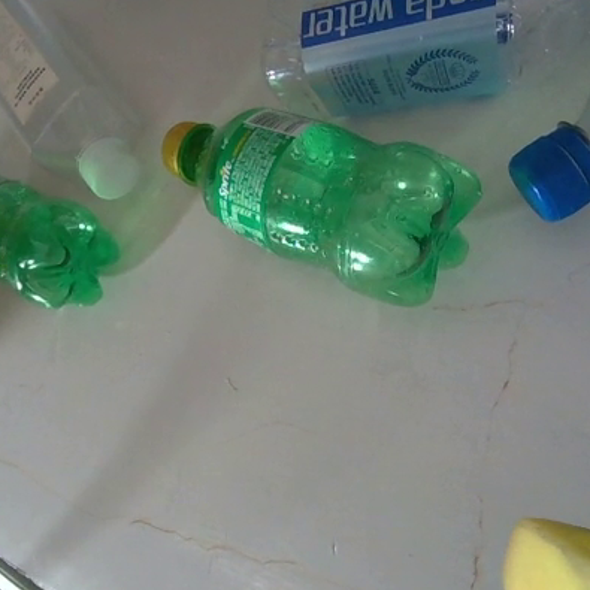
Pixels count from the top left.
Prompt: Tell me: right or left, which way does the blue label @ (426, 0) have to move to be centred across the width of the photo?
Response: Left

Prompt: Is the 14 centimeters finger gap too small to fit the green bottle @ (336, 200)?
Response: No

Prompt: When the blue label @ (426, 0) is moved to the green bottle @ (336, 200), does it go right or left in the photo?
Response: Left

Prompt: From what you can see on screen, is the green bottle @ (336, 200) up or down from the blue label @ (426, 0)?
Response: Down

